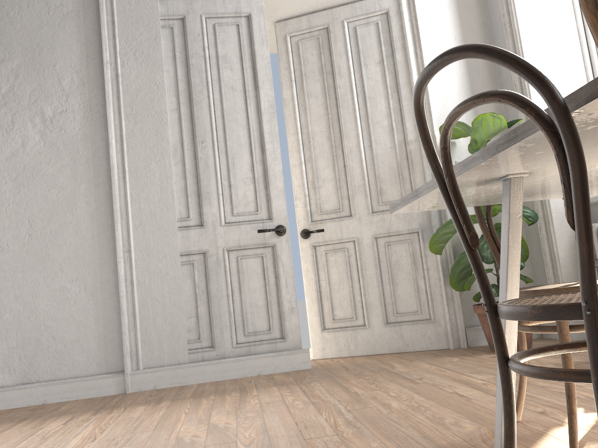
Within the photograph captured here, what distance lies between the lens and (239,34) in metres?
3.99

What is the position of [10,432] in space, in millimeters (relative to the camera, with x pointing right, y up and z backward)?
(-1436, -1036, -2594)

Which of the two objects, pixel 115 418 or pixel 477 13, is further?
pixel 477 13

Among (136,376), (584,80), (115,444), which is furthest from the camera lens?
(584,80)

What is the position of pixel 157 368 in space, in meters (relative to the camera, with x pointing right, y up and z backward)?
(-0.95, -0.97, -3.51)

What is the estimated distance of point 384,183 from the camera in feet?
13.4

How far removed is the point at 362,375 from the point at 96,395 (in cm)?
175

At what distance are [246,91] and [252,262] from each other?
1279 millimetres

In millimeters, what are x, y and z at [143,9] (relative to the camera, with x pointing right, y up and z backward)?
(-1148, 1588, -3882)

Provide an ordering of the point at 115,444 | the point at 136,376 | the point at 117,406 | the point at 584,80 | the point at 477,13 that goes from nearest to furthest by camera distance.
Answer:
1. the point at 115,444
2. the point at 117,406
3. the point at 136,376
4. the point at 584,80
5. the point at 477,13

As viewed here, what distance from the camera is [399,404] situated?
7.39 ft

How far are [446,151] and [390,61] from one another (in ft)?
10.8

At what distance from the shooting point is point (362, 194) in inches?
161

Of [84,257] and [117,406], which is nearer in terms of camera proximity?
[117,406]

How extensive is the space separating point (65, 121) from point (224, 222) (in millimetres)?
1314

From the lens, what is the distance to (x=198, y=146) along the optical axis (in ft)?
12.5

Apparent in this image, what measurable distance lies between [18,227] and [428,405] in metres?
2.90

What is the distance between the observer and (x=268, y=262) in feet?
12.3

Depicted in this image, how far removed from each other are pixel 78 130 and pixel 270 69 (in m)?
1.45

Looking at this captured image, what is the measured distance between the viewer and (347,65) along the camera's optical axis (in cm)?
422

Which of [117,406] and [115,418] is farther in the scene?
[117,406]

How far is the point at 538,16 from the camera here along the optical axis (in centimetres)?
386

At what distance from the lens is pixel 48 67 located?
373cm
